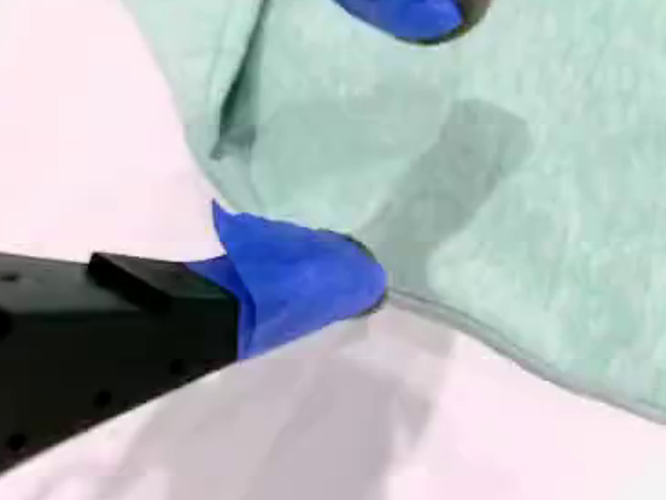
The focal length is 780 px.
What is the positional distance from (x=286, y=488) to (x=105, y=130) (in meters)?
0.11

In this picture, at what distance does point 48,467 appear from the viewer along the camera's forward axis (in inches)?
6.95

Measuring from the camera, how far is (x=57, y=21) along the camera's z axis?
0.23 meters

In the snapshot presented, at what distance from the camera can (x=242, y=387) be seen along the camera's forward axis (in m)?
0.16

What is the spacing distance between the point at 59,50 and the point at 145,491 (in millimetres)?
133

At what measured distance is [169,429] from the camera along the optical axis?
0.17 m

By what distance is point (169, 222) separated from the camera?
187mm

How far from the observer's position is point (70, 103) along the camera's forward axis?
8.62 inches

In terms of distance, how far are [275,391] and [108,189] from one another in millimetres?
75

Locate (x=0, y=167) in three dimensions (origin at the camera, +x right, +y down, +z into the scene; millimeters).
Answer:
(-83, -23, 222)

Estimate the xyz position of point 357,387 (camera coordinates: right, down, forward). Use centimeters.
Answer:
(0.5, 2.9, 15.0)

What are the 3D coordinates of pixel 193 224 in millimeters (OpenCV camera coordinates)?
(-31, -6, 184)

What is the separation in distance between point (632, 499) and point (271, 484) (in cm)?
6.7

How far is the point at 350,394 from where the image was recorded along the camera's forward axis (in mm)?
150

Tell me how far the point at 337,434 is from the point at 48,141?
120mm

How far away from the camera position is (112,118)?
209mm

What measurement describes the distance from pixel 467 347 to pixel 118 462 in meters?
0.08

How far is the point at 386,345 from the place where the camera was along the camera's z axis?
15.0cm
